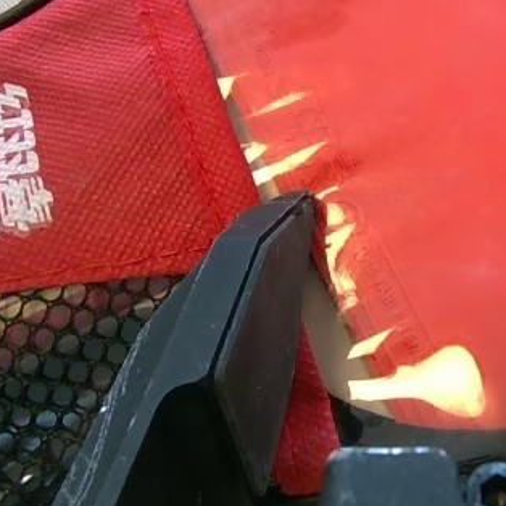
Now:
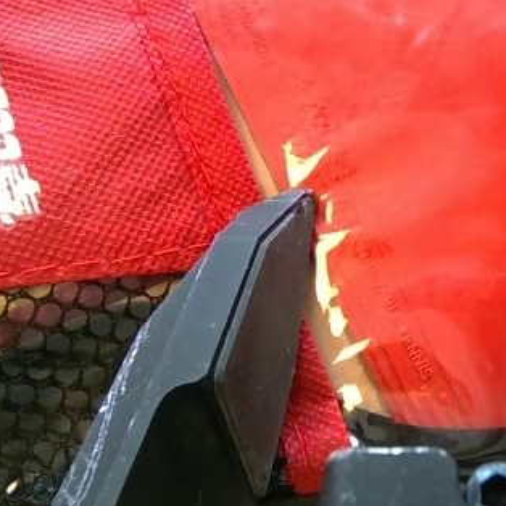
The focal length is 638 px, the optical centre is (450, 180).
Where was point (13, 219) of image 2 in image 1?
[28, 227]
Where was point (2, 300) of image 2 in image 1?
[18, 302]
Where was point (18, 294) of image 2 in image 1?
[32, 296]
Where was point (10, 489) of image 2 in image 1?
[23, 481]
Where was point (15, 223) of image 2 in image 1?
[29, 230]
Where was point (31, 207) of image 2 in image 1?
[44, 215]
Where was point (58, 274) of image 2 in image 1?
[67, 277]
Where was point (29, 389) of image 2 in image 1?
[44, 387]
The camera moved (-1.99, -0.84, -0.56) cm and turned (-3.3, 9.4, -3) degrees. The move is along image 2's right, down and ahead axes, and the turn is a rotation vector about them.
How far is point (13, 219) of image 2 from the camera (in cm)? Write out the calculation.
In image 1: (28, 227)
Lens distortion: too large to triangulate
Depth by eye: about 10.3 cm
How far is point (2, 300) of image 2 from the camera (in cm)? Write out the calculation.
In image 1: (18, 302)
Lens distortion: too large to triangulate
Depth by eye: about 10.1 cm
